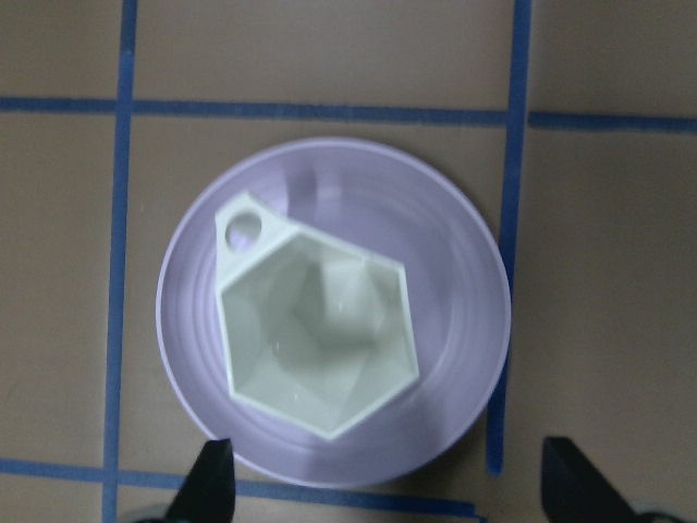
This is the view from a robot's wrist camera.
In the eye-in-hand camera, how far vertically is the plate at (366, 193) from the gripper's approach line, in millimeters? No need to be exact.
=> 84 mm up
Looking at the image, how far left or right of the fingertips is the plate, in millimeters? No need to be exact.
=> 4 mm to the left
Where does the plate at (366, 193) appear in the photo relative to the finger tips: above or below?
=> above
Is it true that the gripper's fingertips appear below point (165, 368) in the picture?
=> yes
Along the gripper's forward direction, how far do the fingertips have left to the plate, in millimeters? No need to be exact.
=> 142 mm
